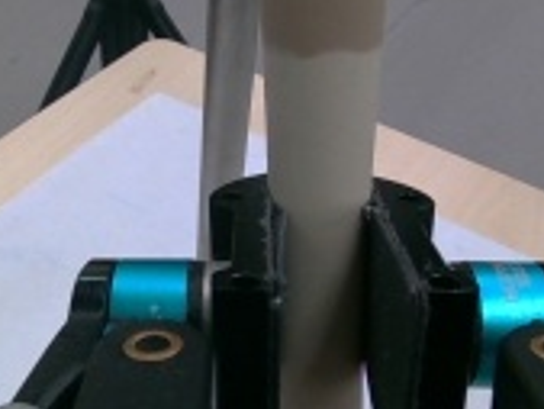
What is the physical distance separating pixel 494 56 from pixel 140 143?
170.2 centimetres

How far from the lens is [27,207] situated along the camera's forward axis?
0.487 meters

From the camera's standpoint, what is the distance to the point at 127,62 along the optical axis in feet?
2.184

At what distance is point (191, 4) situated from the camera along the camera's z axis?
2.039 m

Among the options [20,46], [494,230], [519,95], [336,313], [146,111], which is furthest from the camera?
[519,95]

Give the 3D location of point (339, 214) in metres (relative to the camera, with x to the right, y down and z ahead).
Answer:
(0.009, 0.001, 0.095)

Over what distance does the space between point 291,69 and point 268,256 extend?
24mm

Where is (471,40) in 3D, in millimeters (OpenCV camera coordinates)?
(591, -489, 2098)

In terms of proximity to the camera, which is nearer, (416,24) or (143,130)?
(143,130)

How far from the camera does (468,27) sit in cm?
215.0

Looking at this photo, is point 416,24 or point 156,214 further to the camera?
point 416,24

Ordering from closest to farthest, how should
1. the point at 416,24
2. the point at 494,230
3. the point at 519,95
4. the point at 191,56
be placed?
the point at 494,230, the point at 191,56, the point at 519,95, the point at 416,24

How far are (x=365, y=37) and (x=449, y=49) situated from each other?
2.063 metres

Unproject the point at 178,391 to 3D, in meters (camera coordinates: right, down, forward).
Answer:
(-0.009, 0.017, 0.064)

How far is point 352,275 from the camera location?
0.321 feet

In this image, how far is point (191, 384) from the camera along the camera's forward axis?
6.5 cm

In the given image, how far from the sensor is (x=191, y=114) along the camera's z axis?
587 millimetres

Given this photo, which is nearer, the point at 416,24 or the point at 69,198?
the point at 69,198

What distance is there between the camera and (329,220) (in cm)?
9.5

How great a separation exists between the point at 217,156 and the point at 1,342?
8.34 inches

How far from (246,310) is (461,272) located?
2.5 cm

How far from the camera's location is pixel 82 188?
508 millimetres

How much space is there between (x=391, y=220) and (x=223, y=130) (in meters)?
0.186
